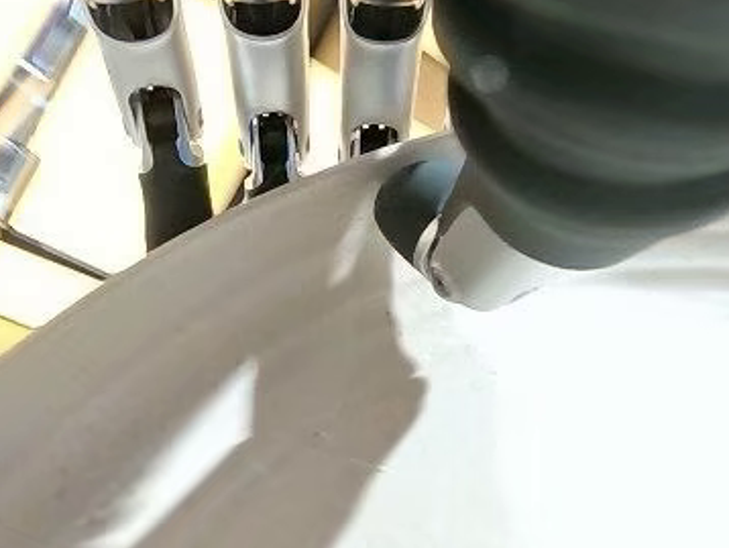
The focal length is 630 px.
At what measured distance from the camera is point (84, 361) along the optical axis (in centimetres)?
8.5

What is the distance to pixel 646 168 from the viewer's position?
6.2cm

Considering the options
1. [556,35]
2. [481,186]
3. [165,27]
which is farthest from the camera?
[165,27]

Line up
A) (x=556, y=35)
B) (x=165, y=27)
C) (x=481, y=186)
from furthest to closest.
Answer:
(x=165, y=27) → (x=481, y=186) → (x=556, y=35)

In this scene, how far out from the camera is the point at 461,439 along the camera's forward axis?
0.119m

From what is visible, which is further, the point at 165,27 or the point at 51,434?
the point at 165,27

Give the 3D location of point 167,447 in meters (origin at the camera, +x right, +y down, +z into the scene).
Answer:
(-0.030, 0.026, 0.096)

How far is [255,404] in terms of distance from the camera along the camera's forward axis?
105 millimetres

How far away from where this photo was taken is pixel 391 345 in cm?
11.7

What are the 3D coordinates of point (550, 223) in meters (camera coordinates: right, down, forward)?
(0.021, -0.006, 0.074)

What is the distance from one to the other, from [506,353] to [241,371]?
0.171 feet

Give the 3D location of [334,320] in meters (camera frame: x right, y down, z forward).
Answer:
(-0.005, 0.008, 0.111)

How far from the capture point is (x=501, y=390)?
123mm

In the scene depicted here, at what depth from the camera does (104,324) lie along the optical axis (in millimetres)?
86

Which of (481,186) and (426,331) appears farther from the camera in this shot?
(426,331)

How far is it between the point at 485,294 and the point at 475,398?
0.030 m

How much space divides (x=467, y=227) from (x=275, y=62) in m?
0.063

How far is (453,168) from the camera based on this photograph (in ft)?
0.338

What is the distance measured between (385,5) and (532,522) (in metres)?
0.097

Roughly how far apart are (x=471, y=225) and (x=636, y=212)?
0.080ft

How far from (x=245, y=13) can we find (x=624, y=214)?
0.269 feet

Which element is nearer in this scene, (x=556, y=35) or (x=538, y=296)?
(x=556, y=35)

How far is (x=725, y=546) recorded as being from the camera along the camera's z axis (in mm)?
121
